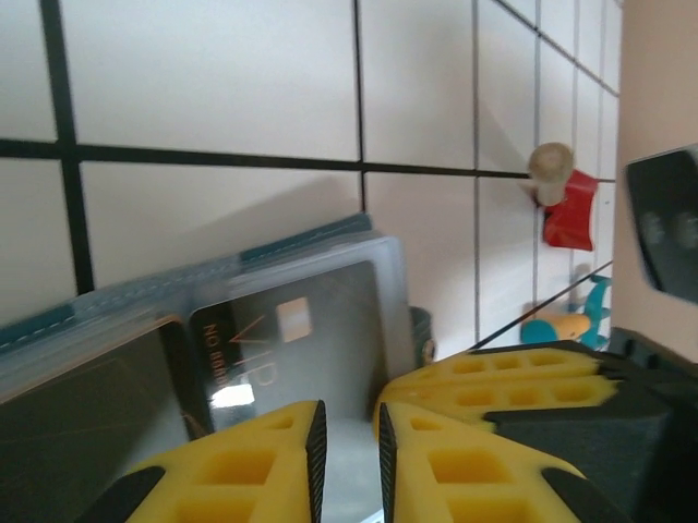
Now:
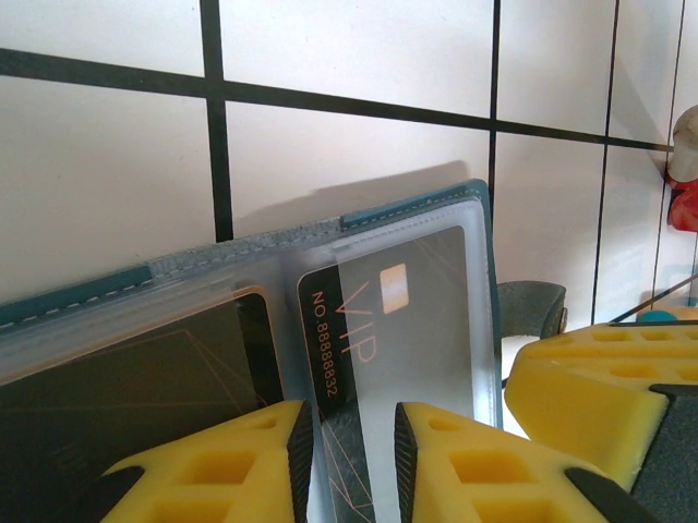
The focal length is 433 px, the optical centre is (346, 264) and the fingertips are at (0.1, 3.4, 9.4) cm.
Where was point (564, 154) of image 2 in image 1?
[437, 187]
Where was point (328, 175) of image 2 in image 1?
[192, 222]
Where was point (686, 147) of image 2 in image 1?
[539, 179]
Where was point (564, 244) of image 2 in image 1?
[443, 266]
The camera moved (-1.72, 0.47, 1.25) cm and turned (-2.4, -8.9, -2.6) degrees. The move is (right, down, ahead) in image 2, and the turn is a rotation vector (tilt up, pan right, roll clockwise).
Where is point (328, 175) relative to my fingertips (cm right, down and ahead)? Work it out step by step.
Match in image 1: (192, 222)
Lens distortion: small
Without the rotation = (192, 222) rotated by (2.4, 8.9, 2.6) degrees = (266, 200)
Parallax in x = 266 - 328 = -62 px
Pixels from centre = 266 - 346 = -80 px
Depth = (focal length * move right - pixels from centre * move ahead) / parallax = (433 * (-1.72) - (-80) * 1.25) / (-62) = (-744.76 - (-100)) / (-62) = -644.76 / (-62) = 10.4 cm
Right of the camera = (x - centre x) * depth / focal length = (328 - 346) * 10.4 / 433 = -0.4 cm
Down from the camera = (y - centre y) * depth / focal length = (175 - 264) * 10.4 / 433 = -2.1 cm
Offset = (right, down, depth) - fingertips = (-0.4, -2.1, 10.4) - (0.1, 3.4, 9.4) = (-0.5, -5.5, 1.0) cm
Is that point where the fingertips would close? no
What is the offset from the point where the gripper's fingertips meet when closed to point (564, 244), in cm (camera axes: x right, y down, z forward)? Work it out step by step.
Match in image 1: (443, 266)
Lens distortion: small
Without the rotation = (443, 266) rotated by (2.4, 8.9, 2.6) degrees = (517, 254)
Parallax in x = 517 - 564 = -47 px
Pixels from centre = 517 - 346 = 171 px
Depth = (focal length * move right - pixels from centre * move ahead) / parallax = (433 * (-1.72) - 171 * 1.25) / (-47) = (-744.76 - 213.75) / (-47) = -958.51 / (-47) = 20.4 cm
Right of the camera = (x - centre x) * depth / focal length = (564 - 346) * 20.4 / 433 = 10.3 cm
Down from the camera = (y - centre y) * depth / focal length = (244 - 264) * 20.4 / 433 = -0.9 cm
Offset = (right, down, depth) - fingertips = (10.3, -0.9, 20.4) - (0.1, 3.4, 9.4) = (10.2, -4.3, 11.0) cm
Is that point where the fingertips would close? no
